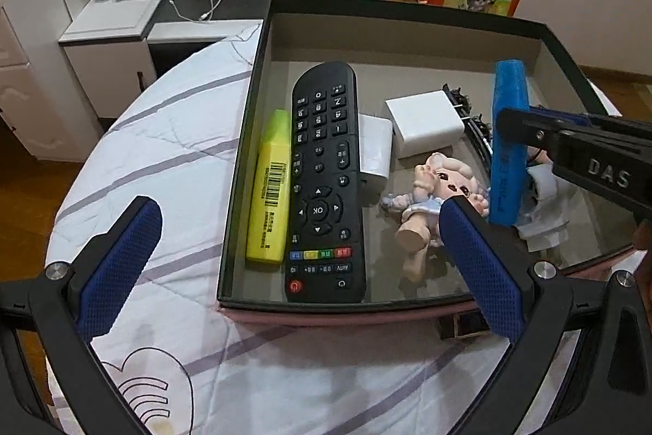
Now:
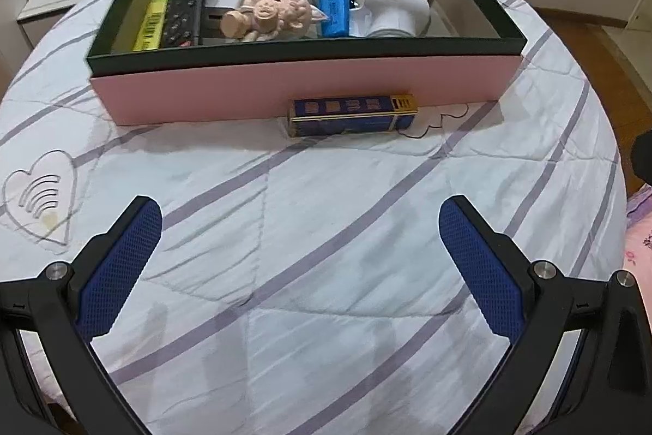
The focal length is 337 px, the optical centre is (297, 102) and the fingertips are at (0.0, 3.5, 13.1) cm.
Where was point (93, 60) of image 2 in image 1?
[227, 301]
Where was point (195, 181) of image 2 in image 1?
[342, 405]
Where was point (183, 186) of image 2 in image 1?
[329, 411]
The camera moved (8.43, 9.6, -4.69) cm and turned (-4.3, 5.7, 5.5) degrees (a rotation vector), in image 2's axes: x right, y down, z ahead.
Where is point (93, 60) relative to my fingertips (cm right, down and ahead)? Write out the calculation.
In image 1: (227, 301)
Lens distortion: too large to triangulate
Depth by eye ≈ 16.4 cm
Right of the camera ≈ -11.5 cm
Down from the camera ≈ -2.4 cm
Offset = (right, down, depth) - fingertips = (-11.5, -2.4, 16.4) - (0.0, 3.5, 13.1) = (-11.5, -5.9, 3.3) cm
Between the fingers? no
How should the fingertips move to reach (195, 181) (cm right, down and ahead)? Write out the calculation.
In image 1: (342, 405)
Lens distortion: too large to triangulate
Depth by eye ≈ 18.0 cm
Right of the camera ≈ -5.7 cm
Down from the camera ≈ 4.5 cm
Offset = (right, down, depth) - fingertips = (-5.7, 4.5, 18.0) - (0.0, 3.5, 13.1) = (-5.7, 1.0, 4.9) cm
Between the fingers? no
